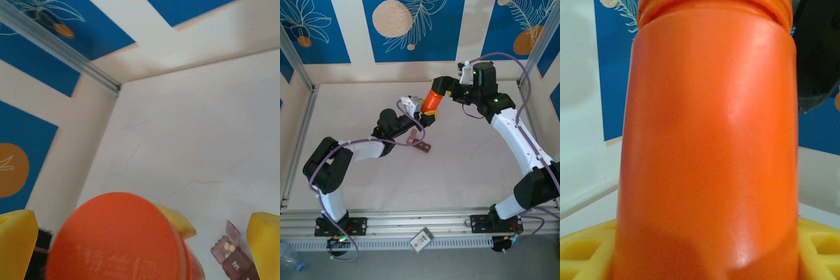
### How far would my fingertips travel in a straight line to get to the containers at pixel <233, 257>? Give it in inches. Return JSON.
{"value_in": 12.7}

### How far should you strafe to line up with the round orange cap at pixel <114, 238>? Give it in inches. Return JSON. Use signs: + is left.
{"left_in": 0.4}

